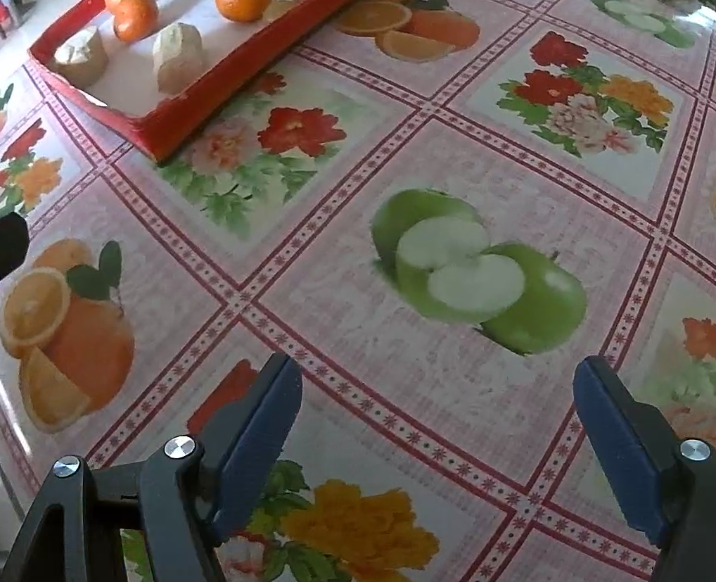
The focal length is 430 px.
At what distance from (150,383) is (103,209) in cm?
9.2

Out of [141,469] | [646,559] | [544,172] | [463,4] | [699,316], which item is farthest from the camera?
[463,4]

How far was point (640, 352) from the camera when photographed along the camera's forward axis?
13.3 centimetres

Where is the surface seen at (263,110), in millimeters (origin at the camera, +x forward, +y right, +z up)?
(198, -49, 87)

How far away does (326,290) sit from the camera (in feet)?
0.512

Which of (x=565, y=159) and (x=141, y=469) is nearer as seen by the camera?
(x=141, y=469)

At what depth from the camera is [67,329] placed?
15.4 cm

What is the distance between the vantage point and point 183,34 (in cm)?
19.0

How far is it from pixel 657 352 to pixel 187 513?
6.14 inches

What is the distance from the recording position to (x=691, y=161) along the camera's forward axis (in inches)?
6.42

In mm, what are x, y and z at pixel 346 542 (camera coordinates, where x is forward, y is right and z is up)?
(119, -7, -78)

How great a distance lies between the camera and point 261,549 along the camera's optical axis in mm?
120

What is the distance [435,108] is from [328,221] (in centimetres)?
7.7

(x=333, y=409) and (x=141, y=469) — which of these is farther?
(x=333, y=409)

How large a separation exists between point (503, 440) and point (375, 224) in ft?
0.300

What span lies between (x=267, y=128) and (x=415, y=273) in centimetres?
10.2

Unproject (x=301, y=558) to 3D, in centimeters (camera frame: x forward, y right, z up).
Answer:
(11.8, -2.1, -8.4)

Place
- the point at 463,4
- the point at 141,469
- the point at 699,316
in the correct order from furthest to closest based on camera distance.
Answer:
the point at 463,4
the point at 699,316
the point at 141,469

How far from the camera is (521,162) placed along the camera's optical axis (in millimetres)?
171

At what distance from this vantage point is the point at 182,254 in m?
0.167

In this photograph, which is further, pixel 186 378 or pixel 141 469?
pixel 186 378

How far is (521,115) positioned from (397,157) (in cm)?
6.6

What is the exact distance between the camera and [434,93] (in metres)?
0.192
